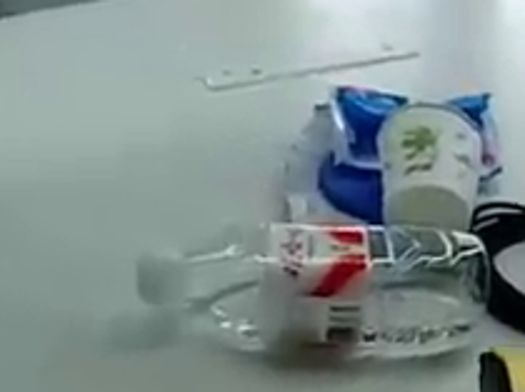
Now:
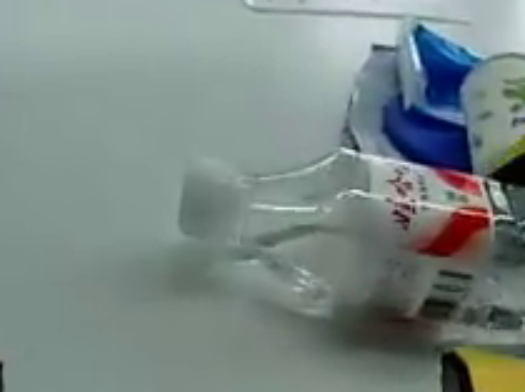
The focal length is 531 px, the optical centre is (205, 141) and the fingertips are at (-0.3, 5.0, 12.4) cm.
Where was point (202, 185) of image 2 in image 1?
[151, 266]
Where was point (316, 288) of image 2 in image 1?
[249, 331]
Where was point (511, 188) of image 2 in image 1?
[395, 230]
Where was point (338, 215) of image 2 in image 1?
[259, 273]
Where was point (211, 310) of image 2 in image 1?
[170, 360]
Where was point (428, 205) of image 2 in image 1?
[313, 260]
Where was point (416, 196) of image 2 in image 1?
[304, 253]
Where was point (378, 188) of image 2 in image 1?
[274, 252]
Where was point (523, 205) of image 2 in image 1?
[402, 245]
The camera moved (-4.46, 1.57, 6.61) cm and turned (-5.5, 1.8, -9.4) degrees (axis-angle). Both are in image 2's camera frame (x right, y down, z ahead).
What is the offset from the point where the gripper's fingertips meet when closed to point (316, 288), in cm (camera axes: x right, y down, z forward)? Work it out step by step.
Match in image 1: (249, 331)
Lens distortion: small
With the camera's turn undone = (249, 331) rotated by (5.5, -1.8, 9.4) degrees = (205, 278)
Disparity in x = 205 - 316 = -111 px
Pixels from centre = 205 - 205 = 0 px
Depth = (focal length · move right - pixels from centre · move ahead) / disparity = (531 · (-4.46) - 0 · 6.61) / (-111) = (-2368.26 - 0) / (-111) = -2368.26 / (-111) = 21.3 cm
Right of the camera ≈ 4.7 cm
Down from the camera ≈ 6.2 cm
Offset = (right, down, depth) - fingertips = (4.7, 6.2, 21.3) - (-0.3, 5.0, 12.4) = (5.0, 1.2, 8.9) cm
Would closing now pinch that exact spot? no
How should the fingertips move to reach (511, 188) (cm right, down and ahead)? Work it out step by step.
Match in image 1: (395, 230)
Lens distortion: too large to triangulate
Estimated depth ≈ 19.0 cm
Right of the camera ≈ 12.5 cm
Down from the camera ≈ 1.9 cm
Offset = (right, down, depth) - fingertips = (12.5, 1.9, 19.0) - (-0.3, 5.0, 12.4) = (12.8, -3.1, 6.6) cm
Would closing now pinch that exact spot? no
